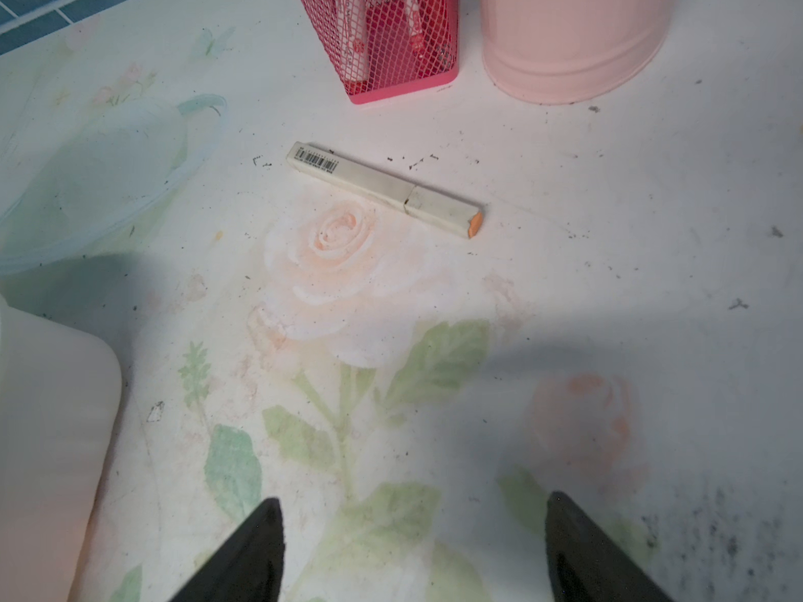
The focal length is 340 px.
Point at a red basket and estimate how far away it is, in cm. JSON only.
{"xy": [387, 37], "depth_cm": 18.8}
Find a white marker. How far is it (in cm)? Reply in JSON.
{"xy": [446, 212], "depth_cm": 17.1}
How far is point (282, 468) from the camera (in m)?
0.17
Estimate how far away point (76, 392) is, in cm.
17.9
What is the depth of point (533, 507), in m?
0.13
